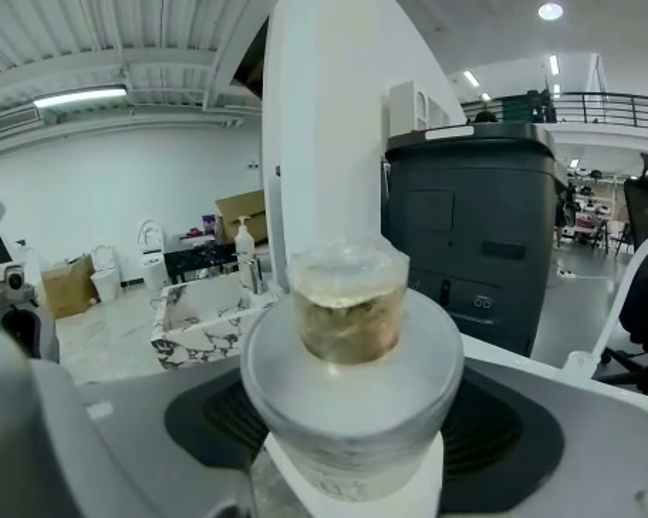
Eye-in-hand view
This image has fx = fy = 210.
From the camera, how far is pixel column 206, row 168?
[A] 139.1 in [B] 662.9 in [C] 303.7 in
[A] 139.1 in

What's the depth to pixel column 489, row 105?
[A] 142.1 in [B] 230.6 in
[A] 142.1 in

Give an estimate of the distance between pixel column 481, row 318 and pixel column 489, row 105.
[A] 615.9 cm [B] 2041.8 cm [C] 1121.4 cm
[A] 615.9 cm

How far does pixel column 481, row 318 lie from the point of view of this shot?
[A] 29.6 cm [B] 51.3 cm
[B] 51.3 cm

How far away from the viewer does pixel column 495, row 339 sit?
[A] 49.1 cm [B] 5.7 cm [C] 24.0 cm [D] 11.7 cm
[A] 49.1 cm

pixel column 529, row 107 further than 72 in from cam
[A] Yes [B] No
[A] Yes

